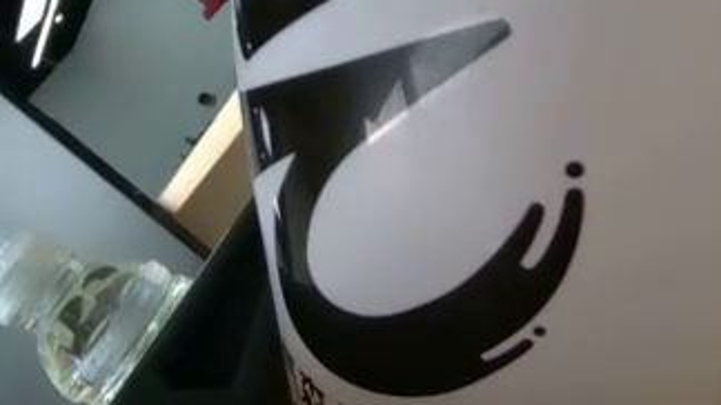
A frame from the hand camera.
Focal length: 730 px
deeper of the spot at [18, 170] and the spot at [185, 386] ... The spot at [18, 170].
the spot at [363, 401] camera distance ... 8 centimeters.
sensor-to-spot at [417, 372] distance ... 7 centimeters.
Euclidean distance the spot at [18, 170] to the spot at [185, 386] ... 59 centimeters.
